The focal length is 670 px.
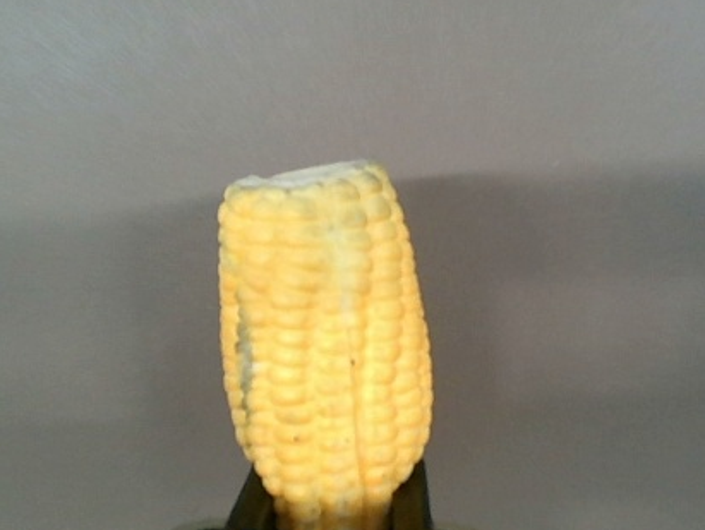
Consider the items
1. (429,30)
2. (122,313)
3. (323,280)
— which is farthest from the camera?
(122,313)

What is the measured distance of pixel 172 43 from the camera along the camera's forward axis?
7.51 inches

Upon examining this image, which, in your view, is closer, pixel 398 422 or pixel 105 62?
pixel 398 422

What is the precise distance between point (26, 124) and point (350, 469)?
143mm

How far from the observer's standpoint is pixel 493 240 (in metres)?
0.197

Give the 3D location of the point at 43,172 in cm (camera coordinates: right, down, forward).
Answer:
(-9.2, -2.8, 20.2)

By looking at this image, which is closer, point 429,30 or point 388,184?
point 388,184

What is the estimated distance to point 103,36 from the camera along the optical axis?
19.2cm

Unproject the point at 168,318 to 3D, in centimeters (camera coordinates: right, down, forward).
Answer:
(-5.7, 1.6, 20.9)

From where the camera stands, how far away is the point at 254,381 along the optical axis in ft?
0.427

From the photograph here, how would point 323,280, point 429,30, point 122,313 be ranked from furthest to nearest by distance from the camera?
point 122,313, point 429,30, point 323,280

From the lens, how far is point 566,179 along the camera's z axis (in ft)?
0.627

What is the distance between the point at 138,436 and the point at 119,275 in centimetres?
5.4

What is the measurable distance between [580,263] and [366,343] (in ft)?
0.315

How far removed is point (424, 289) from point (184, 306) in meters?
0.074

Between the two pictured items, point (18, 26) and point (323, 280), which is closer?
point (323, 280)

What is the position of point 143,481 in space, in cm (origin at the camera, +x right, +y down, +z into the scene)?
(-6.9, 7.1, 22.3)

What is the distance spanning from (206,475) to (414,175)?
4.69 inches

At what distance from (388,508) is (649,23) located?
147 millimetres

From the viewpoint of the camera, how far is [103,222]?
0.670ft

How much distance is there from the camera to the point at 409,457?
0.135 metres

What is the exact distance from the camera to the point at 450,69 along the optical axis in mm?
187

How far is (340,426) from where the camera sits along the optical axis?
0.129 metres
